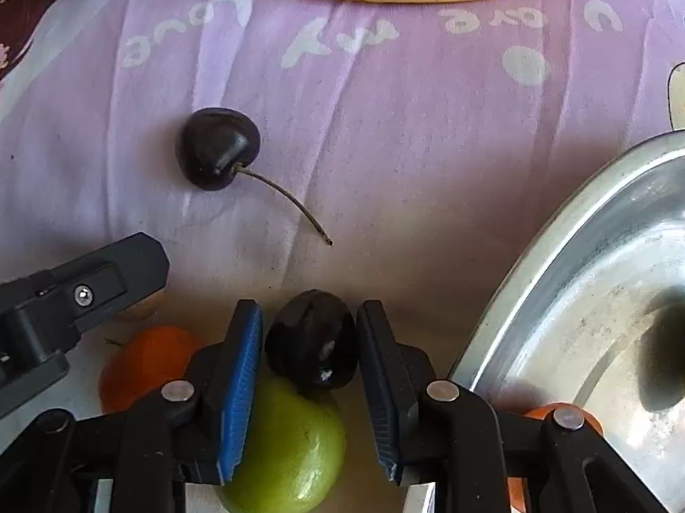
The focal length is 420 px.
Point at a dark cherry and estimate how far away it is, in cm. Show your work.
Pixel: (312, 340)
Endpoints: (288, 382), (346, 304)
Size in the image = √((346 - 288)² + (382 - 304)²) = 97 px
Actual size ≈ 2.7 cm
Distance = focal length × actual size / size in the image = 420 × 2.7 / 97 = 11.7 cm
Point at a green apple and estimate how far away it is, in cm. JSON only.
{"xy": [288, 455], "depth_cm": 9.7}
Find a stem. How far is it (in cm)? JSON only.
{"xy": [283, 191], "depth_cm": 13.6}
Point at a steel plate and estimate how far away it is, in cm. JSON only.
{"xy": [593, 335], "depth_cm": 11.7}
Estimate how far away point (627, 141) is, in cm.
12.2
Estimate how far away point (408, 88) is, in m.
0.140
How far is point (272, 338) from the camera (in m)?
0.115
